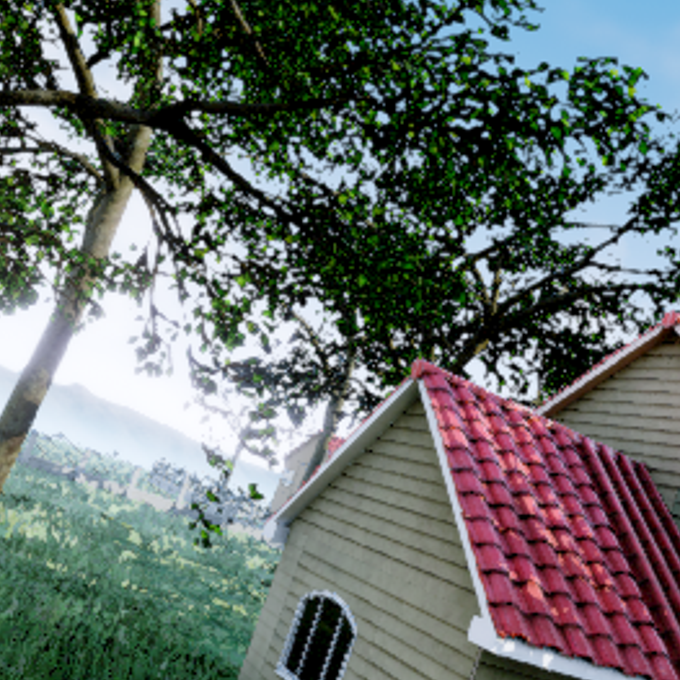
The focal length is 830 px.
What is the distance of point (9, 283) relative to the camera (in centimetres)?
1273

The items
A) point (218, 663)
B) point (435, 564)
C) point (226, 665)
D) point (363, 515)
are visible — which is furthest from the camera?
point (226, 665)

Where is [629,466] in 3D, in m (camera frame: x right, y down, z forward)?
(5.17, 2.33, 14.87)

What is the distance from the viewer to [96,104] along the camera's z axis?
956 cm

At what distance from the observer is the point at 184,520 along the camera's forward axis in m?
46.2

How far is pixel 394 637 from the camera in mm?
11508

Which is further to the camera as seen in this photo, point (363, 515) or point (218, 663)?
point (218, 663)

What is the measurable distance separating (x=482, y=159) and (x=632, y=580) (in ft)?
21.5

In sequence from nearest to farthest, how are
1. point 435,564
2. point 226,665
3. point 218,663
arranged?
point 435,564 → point 218,663 → point 226,665

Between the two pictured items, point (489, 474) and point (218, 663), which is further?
point (218, 663)

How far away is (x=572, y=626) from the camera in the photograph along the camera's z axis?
1029cm

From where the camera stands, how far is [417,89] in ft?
31.0

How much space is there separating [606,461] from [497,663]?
551 cm

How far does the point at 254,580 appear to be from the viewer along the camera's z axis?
33.4m

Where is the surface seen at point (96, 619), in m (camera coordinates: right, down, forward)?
(-4.91, 5.68, 16.24)

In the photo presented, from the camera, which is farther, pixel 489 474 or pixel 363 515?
pixel 363 515

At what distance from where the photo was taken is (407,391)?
43.8ft

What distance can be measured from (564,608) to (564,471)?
3064mm

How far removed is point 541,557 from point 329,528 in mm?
4266

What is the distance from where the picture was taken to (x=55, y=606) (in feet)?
50.1

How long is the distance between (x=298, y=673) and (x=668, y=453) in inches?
302

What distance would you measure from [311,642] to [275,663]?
105cm

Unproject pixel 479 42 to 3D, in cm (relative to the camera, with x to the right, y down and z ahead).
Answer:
(139, -294, 853)
